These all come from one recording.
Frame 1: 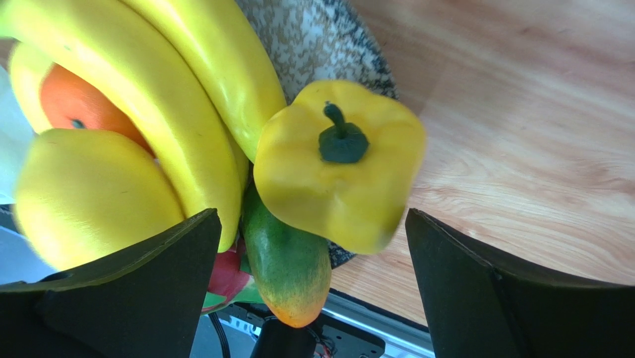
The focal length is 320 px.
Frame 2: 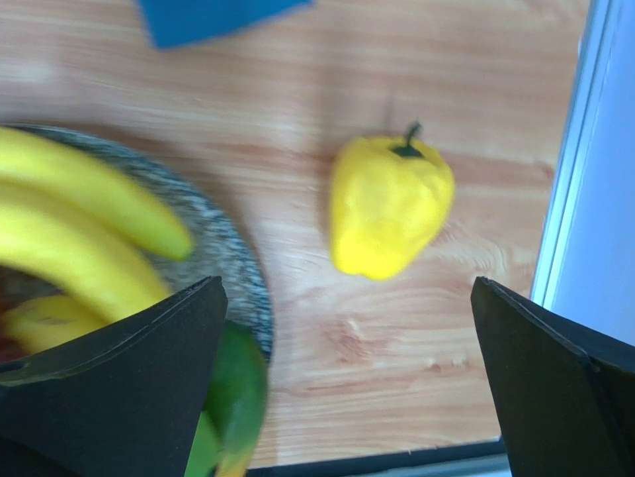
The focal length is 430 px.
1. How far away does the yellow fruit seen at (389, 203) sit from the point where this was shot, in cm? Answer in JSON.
{"answer_cm": 24}
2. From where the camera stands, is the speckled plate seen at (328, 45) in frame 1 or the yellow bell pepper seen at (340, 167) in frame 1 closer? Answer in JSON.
{"answer": "yellow bell pepper"}
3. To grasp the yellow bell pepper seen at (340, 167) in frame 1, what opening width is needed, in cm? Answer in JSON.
{"answer_cm": 6}
